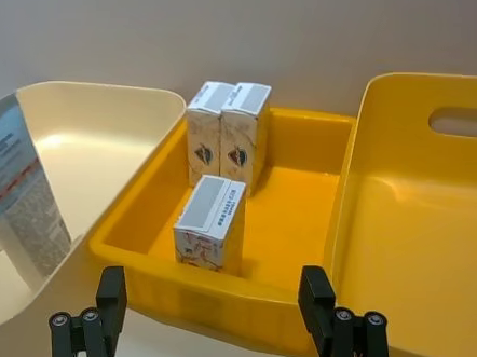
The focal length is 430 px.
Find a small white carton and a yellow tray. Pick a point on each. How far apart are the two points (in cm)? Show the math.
Small white carton: at (208, 230), depth ≈ 27.7 cm
Yellow tray: at (248, 310), depth ≈ 29.5 cm
Gap across the image ≈ 6.4 cm
Depth gap = 29.5 - 27.7 = 1.8 cm
Total distance = √(gap across the image² + depth gap²) = √(6.4² + 1.8²) = 6.6 cm
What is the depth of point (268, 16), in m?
0.407
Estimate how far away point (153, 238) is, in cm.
41.5
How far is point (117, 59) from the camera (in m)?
0.505
